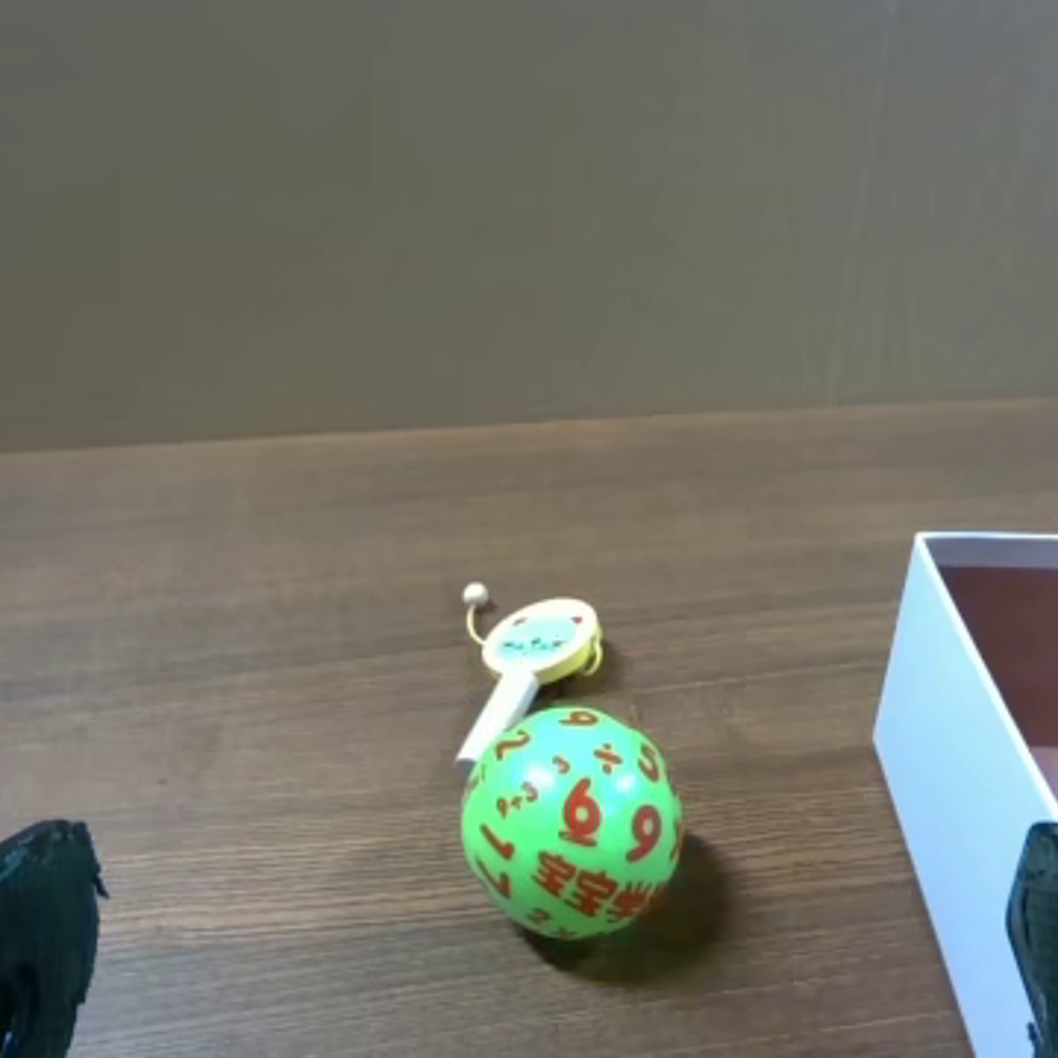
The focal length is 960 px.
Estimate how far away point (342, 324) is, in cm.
58.8
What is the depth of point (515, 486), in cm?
55.3
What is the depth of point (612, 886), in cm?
26.0
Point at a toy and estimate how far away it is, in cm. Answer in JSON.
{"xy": [568, 806], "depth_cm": 25.7}
